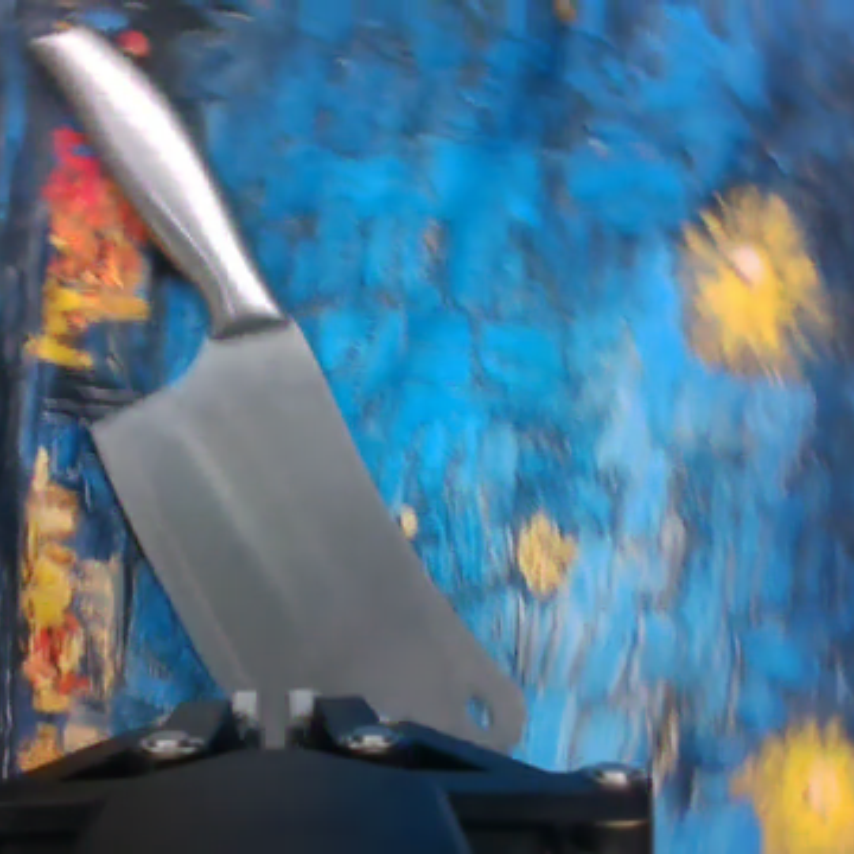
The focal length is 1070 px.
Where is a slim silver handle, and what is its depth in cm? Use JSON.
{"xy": [138, 141], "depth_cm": 35.9}
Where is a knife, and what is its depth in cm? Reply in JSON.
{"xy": [314, 608], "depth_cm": 36.6}
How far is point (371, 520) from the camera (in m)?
0.366
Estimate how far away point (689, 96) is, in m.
0.366
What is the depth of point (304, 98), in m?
0.369
